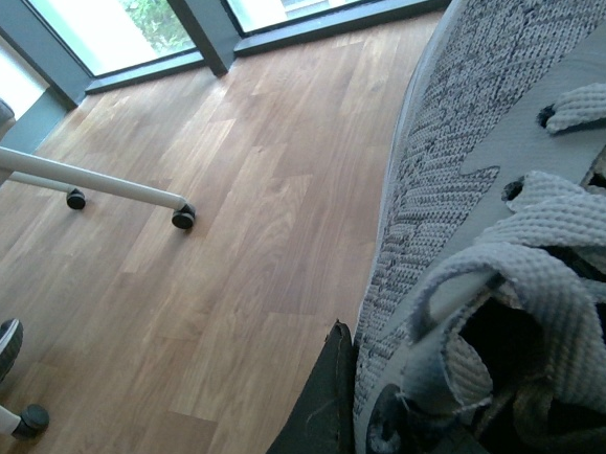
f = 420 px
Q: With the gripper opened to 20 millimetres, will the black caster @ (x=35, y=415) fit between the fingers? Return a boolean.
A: false
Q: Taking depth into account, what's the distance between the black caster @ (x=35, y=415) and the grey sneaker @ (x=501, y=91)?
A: approx. 993 millimetres
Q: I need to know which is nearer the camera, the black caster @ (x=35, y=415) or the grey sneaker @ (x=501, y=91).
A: the grey sneaker
